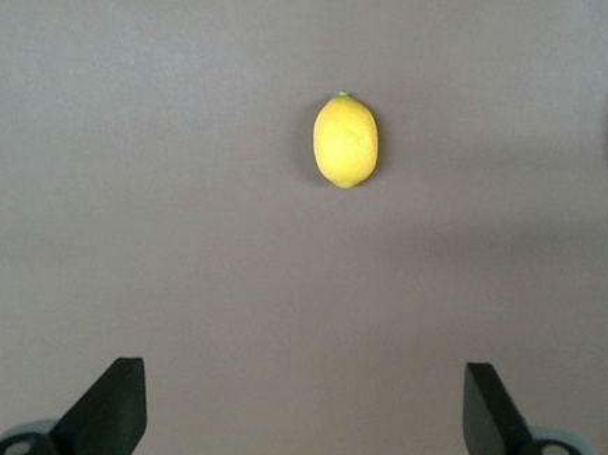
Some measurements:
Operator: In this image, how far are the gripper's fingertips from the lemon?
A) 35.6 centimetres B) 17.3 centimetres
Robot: A) 35.6 centimetres
